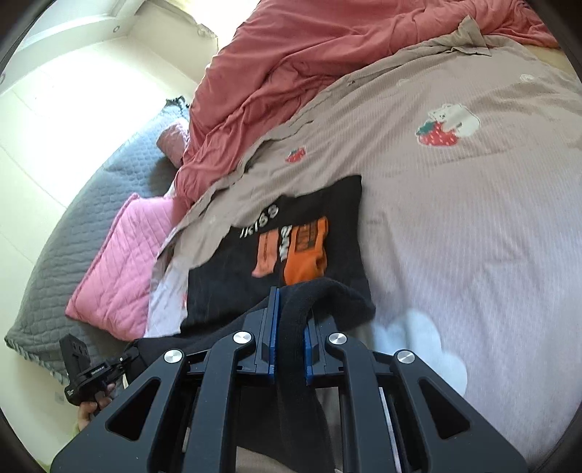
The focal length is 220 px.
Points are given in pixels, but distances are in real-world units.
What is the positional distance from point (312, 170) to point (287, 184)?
59 millimetres

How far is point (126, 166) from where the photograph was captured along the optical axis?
39.99 inches

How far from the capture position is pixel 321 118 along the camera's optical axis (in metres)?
0.455

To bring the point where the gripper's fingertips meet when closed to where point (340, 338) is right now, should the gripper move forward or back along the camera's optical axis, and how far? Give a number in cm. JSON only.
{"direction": "back", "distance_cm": 5.2}

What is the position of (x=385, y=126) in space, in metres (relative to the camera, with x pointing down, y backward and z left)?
(-0.179, -0.297, -0.152)

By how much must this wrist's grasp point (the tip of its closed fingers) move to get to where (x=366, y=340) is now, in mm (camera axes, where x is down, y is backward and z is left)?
(50, -40, -66)

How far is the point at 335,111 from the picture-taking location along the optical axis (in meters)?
0.416

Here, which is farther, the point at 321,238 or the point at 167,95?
the point at 167,95

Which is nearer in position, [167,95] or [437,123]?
[437,123]

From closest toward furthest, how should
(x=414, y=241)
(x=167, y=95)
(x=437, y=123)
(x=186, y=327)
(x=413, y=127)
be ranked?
(x=414, y=241)
(x=437, y=123)
(x=413, y=127)
(x=186, y=327)
(x=167, y=95)

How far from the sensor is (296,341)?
86 mm

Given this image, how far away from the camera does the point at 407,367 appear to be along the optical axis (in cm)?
5.7

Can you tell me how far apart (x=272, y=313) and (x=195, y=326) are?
318 millimetres

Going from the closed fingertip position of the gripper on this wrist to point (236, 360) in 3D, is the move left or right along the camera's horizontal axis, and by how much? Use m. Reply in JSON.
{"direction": "left", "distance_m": 0.019}

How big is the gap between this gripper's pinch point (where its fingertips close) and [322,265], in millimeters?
115

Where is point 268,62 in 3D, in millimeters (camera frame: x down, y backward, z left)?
(-483, -466, 55)

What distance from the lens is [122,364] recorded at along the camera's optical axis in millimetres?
248

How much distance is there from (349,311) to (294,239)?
0.166 meters

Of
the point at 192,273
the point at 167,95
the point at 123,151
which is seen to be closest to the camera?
the point at 192,273

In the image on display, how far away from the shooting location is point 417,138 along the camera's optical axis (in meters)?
0.239

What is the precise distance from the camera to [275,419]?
5.13 inches

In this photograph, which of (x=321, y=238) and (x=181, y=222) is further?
(x=181, y=222)

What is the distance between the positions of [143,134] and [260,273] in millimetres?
1555

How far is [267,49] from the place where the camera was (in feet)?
1.468

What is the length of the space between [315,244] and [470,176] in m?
0.193

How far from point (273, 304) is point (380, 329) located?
0.117 meters

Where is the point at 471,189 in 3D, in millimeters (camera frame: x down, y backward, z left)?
(-49, -158, -177)
